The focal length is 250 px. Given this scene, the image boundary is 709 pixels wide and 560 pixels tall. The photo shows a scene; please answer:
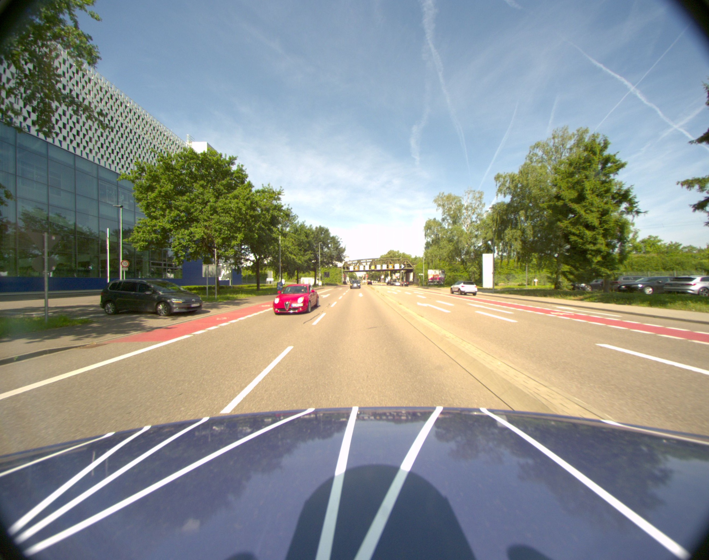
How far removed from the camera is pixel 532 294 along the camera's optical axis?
2410 centimetres

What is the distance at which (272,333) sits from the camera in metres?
8.15

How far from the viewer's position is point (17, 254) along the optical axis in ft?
115

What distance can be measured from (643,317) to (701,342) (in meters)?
6.61

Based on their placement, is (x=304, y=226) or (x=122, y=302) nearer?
(x=122, y=302)

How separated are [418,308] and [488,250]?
4200cm

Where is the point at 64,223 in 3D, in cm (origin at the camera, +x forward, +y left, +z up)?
(4556, 5324, 1089)

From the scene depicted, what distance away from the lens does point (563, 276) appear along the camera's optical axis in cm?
2021

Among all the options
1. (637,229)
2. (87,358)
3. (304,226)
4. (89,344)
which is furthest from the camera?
(304,226)

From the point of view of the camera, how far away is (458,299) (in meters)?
20.3

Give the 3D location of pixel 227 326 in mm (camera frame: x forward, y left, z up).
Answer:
(9725, 5030, -1692)

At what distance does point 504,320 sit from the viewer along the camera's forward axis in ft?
33.2

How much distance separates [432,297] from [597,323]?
12608mm

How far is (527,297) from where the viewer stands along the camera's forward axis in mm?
22491

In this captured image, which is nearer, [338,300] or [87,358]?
[87,358]

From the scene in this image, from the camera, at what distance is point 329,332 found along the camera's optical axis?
7981mm

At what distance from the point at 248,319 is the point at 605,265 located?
23258mm

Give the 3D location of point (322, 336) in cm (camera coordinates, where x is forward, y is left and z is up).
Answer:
(758, 103, -162)

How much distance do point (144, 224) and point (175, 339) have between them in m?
18.4

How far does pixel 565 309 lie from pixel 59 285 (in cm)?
4873

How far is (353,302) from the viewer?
58.2ft

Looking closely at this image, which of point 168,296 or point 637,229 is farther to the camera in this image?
point 637,229

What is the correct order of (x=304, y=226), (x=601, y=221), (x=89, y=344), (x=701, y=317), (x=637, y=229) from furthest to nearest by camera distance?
(x=304, y=226) → (x=637, y=229) → (x=601, y=221) → (x=701, y=317) → (x=89, y=344)
